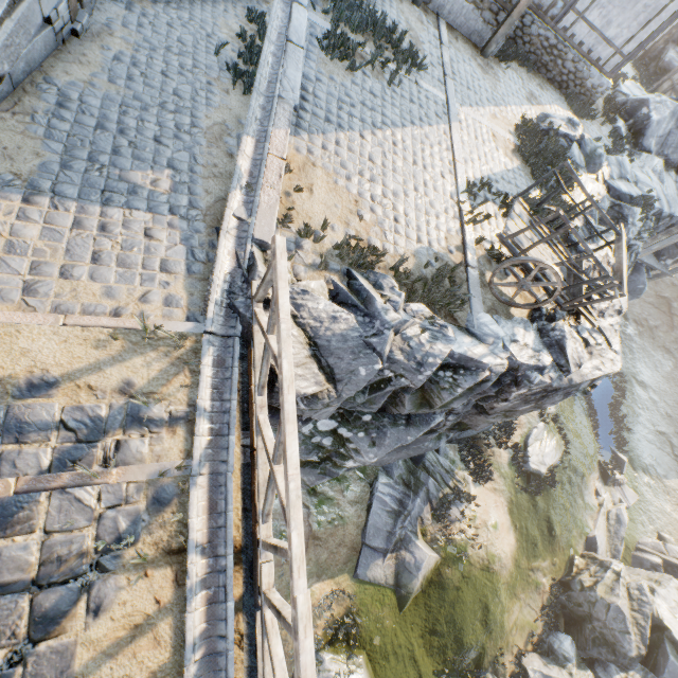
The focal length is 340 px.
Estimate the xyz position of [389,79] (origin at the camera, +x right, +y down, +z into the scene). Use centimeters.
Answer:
(112, -578, 757)

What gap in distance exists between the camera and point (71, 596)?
277 centimetres

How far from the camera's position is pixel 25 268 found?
3.55 meters

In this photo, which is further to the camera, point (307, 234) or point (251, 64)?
point (251, 64)

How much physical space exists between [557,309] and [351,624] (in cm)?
1029

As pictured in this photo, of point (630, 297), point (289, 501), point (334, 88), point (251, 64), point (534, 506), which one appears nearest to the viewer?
point (289, 501)

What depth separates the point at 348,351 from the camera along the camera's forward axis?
184 inches

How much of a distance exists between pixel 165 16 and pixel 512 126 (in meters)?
9.10

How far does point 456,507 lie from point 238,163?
13.3 m

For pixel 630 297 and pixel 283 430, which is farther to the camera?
pixel 630 297

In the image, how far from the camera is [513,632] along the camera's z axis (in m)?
13.4

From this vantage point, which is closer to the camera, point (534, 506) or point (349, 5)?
point (349, 5)

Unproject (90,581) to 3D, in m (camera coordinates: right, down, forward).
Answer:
(-2.09, 2.03, 2.85)

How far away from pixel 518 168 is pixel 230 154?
297 inches

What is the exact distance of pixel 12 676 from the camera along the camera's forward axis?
8.21ft

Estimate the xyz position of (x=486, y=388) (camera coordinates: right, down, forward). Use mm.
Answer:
(2658, 886, 6098)

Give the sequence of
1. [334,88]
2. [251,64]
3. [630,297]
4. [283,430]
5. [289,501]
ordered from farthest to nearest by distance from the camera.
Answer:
[630,297] > [251,64] > [334,88] > [283,430] > [289,501]

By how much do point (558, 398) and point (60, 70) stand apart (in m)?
10.5

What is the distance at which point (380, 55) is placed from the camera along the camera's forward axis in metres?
7.83

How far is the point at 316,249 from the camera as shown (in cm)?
520

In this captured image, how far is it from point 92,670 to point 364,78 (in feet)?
32.2

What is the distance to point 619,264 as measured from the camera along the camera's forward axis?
5.88 m

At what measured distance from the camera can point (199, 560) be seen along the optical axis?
3.18 metres
